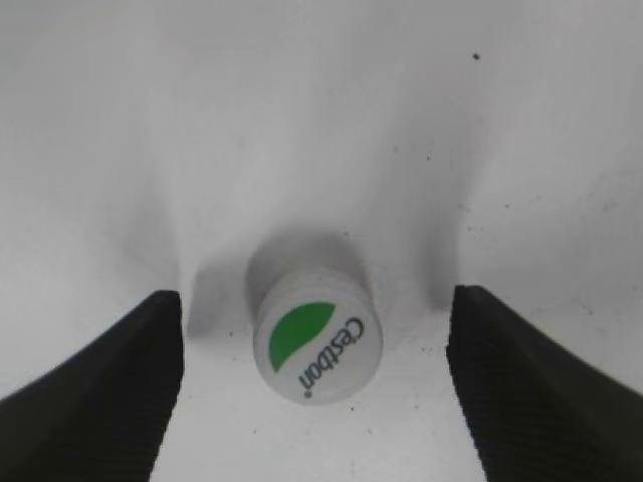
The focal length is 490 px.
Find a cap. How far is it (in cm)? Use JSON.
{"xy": [315, 343], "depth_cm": 11.2}
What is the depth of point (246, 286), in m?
0.121
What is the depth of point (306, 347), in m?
0.113
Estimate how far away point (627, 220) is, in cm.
11.8
